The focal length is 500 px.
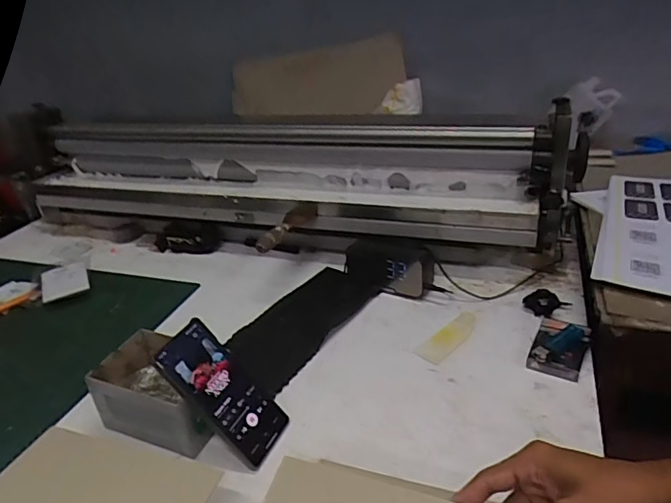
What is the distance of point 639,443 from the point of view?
0.793 m

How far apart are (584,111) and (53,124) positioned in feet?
3.998

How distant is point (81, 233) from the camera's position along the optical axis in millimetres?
1181

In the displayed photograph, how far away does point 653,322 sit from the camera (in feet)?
1.833

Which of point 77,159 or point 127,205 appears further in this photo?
point 77,159

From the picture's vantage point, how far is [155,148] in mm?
1116

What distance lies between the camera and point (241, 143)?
38.96 inches

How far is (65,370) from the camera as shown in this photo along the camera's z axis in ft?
2.300

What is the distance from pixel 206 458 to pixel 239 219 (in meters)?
0.518

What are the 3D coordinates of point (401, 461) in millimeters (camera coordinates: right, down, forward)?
(69, 221, 522)

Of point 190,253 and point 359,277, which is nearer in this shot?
point 359,277

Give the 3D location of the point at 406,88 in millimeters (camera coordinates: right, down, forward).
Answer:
(186, -425, 1299)

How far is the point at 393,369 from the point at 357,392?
62 mm

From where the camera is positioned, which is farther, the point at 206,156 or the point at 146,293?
the point at 206,156

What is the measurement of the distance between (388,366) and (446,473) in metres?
0.172

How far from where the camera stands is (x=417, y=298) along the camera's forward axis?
0.790 m

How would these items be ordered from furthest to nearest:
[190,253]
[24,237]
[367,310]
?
[24,237]
[190,253]
[367,310]

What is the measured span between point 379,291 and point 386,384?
214 millimetres

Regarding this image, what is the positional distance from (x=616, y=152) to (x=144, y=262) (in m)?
0.999

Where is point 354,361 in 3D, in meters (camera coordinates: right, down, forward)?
(0.025, 0.147, 0.662)

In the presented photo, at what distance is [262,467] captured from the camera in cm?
52.2

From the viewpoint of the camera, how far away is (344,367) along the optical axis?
25.73 inches

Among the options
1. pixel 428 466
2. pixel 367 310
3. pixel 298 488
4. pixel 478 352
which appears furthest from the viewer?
pixel 367 310
